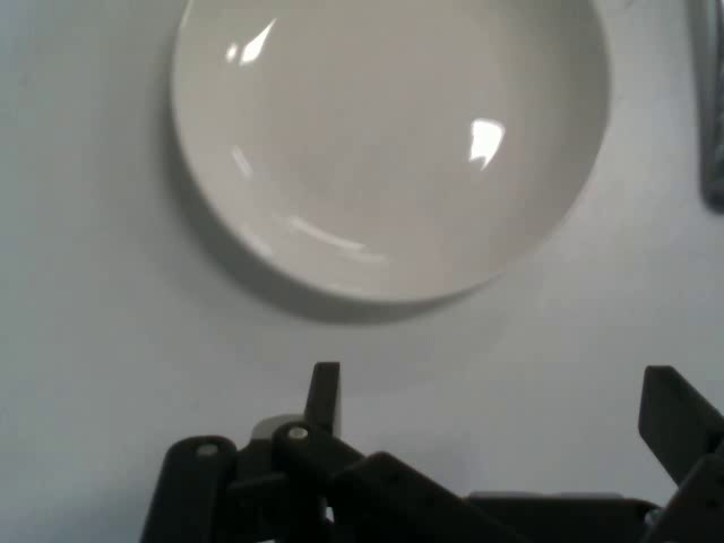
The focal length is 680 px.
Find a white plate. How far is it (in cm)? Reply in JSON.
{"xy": [390, 147], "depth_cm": 30.4}
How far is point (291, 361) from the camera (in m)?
0.30
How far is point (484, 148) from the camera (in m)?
0.31
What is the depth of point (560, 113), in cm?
30.2
